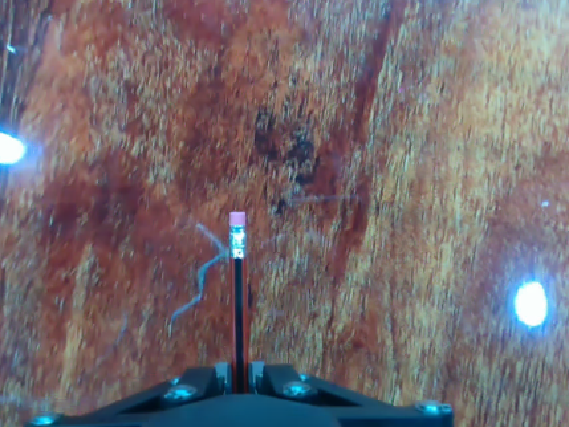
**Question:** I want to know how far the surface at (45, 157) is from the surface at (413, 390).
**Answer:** 23.4 cm

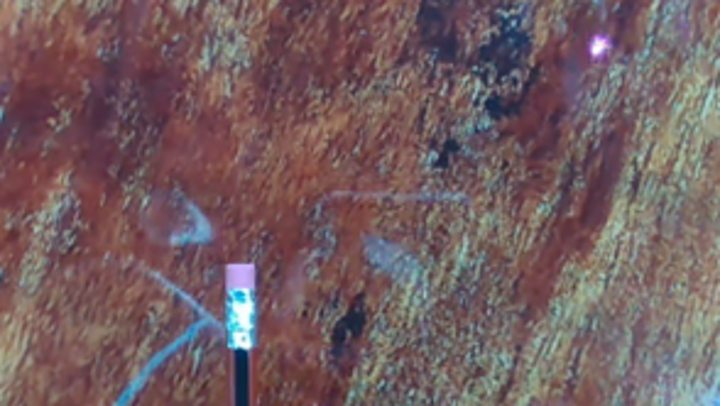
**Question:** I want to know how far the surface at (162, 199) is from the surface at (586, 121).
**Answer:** 11.8 cm

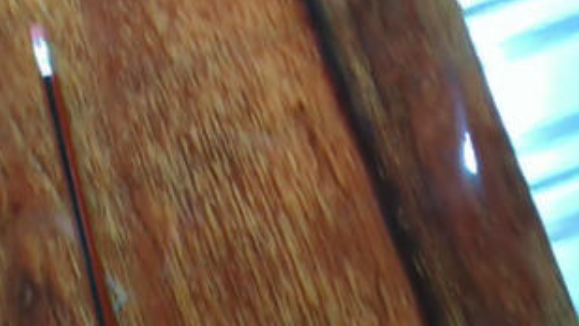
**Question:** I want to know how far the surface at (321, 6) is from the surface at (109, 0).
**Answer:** 9.1 cm

